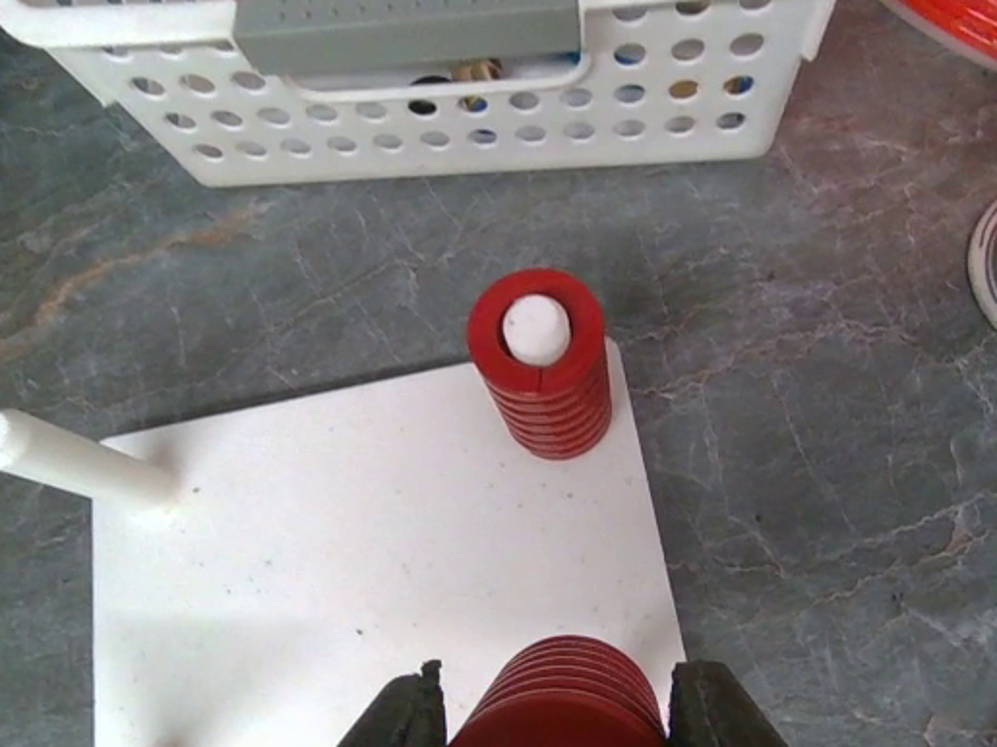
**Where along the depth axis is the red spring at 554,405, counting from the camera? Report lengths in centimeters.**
16.5 centimeters.

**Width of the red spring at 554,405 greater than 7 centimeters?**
No.

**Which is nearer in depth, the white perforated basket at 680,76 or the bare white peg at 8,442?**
The bare white peg.

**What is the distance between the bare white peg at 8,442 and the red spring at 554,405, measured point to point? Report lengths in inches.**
4.6 inches.

